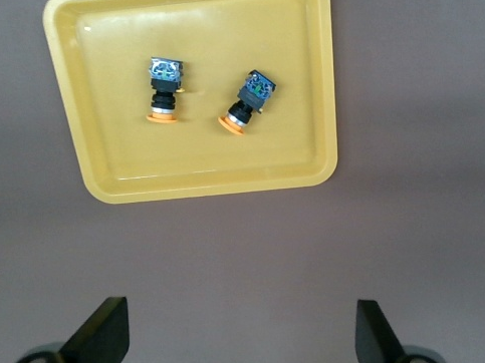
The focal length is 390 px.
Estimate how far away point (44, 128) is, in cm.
51.6
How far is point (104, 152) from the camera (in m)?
0.526
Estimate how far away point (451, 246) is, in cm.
57.3
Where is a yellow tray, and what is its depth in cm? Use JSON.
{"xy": [236, 23], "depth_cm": 47.8}
